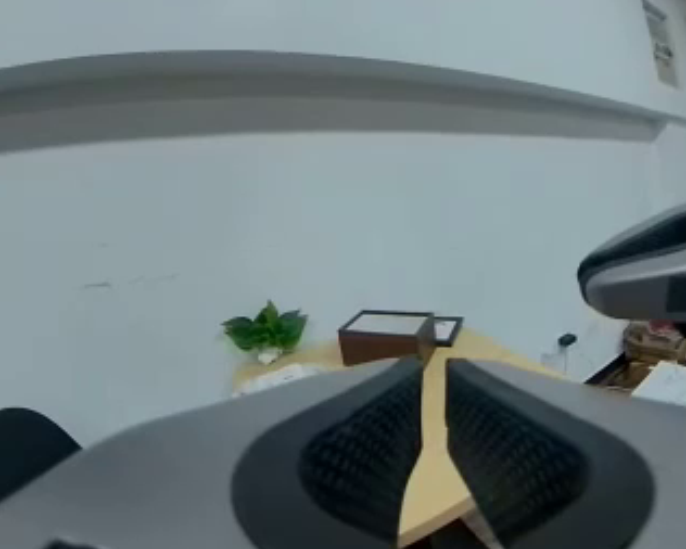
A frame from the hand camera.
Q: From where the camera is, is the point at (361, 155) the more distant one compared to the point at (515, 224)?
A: nope
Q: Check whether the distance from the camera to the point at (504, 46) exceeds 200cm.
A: nope
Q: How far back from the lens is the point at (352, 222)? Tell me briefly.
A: Along the camera's viewing axis, the point at (352, 222) is 97cm out.
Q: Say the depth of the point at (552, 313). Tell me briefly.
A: The depth of the point at (552, 313) is 127cm.
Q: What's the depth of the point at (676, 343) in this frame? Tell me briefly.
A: Along the camera's viewing axis, the point at (676, 343) is 118cm out.
